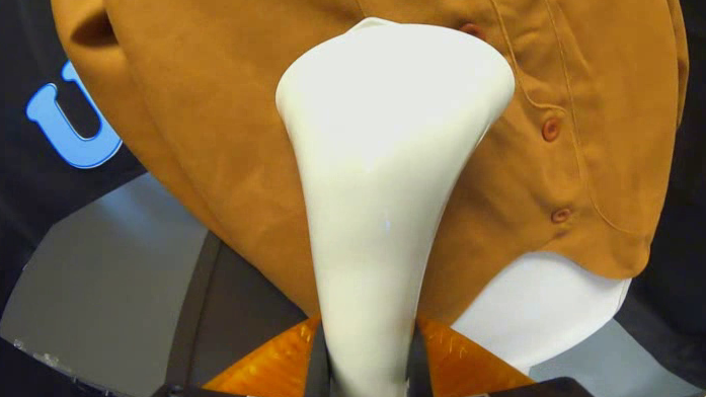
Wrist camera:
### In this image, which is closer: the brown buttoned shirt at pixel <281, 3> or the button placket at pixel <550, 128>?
brown buttoned shirt

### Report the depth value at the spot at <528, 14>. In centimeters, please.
13.2

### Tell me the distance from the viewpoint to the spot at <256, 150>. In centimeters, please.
17.6

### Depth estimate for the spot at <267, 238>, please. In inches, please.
8.0

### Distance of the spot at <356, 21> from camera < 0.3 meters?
yes

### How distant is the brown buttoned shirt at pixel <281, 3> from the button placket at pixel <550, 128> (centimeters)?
17.3

